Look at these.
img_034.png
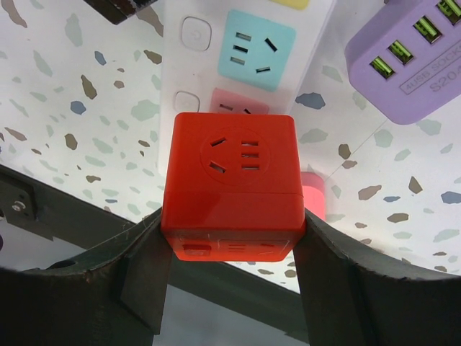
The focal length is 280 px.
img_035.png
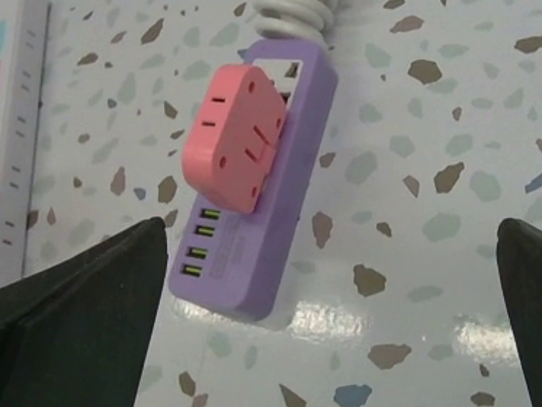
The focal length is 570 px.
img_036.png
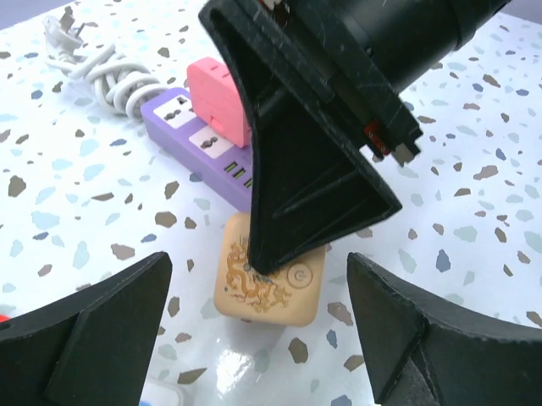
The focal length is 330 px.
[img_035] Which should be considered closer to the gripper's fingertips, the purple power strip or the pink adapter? The pink adapter
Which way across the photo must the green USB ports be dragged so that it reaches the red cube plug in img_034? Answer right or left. Left
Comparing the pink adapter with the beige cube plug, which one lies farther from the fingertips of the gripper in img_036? The pink adapter
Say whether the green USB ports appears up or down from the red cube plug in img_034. Up
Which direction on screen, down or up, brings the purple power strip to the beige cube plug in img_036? Down
